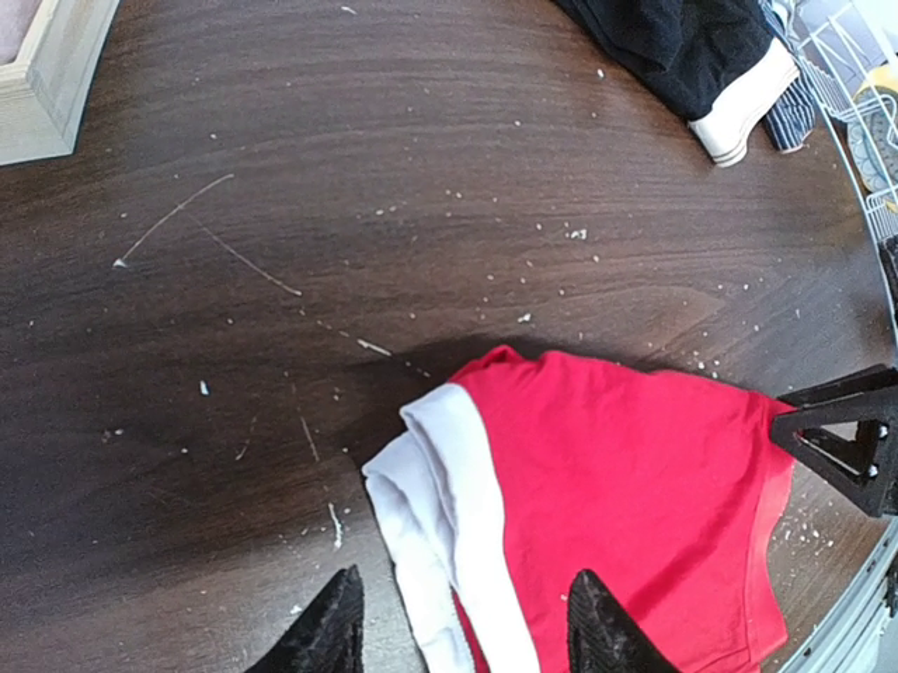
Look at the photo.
remaining stroke from the gripper tips to the cloth seen at (535, 473) = 7.2 cm.
fingertip-to-cloth seen at (535, 473) lateral offset = 2.5 cm to the right.
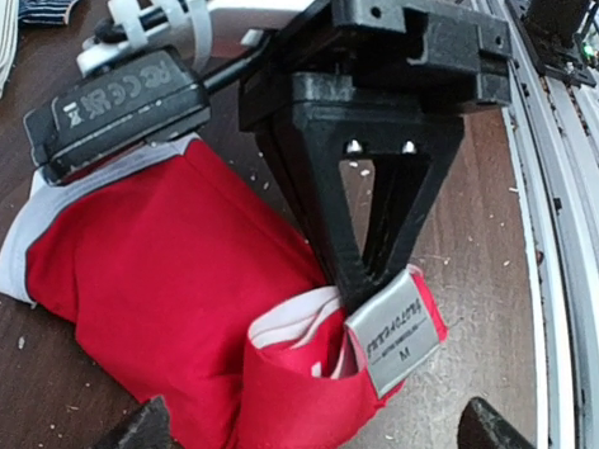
remaining stroke from the gripper tips to the grey label seen at (394, 326) = 4.8 cm.
fingertip-to-grey label seen at (394, 326) lateral offset = 2.8 cm to the right.
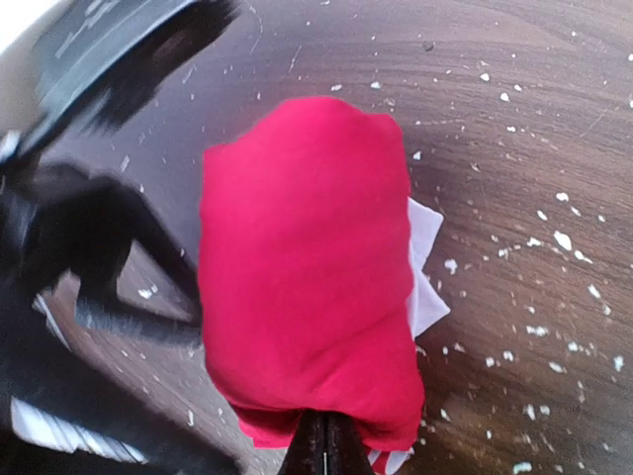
fingertip-to-red cloth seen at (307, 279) lateral offset = 0.5 cm to the left.
